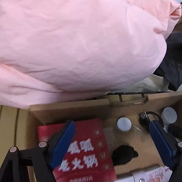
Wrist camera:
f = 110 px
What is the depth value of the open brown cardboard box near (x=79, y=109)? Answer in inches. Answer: 6.4 in
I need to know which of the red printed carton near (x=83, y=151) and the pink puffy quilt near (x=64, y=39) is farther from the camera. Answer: the red printed carton
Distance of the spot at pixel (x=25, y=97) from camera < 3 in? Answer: no
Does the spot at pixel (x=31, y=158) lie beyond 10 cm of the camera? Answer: no
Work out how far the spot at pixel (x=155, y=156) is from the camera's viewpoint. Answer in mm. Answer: 173 mm
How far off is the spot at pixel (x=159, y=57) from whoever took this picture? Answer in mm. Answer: 174 mm
